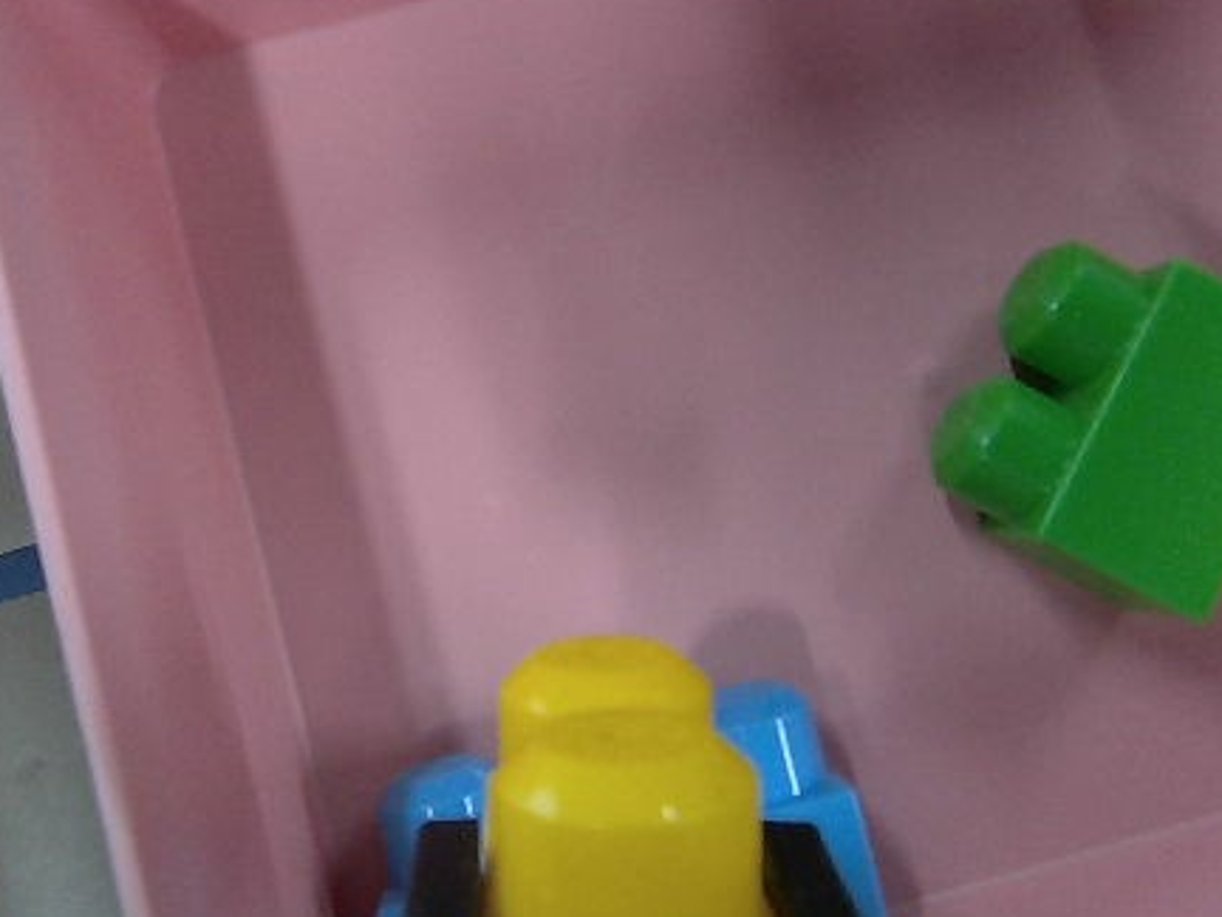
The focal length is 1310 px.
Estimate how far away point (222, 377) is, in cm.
28.8
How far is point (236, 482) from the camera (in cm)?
28.4
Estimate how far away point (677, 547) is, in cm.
28.8
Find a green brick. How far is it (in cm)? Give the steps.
Position in the image: (1135, 445)
Endpoints: (1053, 564), (1200, 270)
Size in pixels = √((1200 - 1053)² + (564 - 270)²) = 329 px
Real size ≈ 6.5 cm
Depth = focal length × real size / size in pixels = 1310 × 6.5 / 329 = 25.9 cm
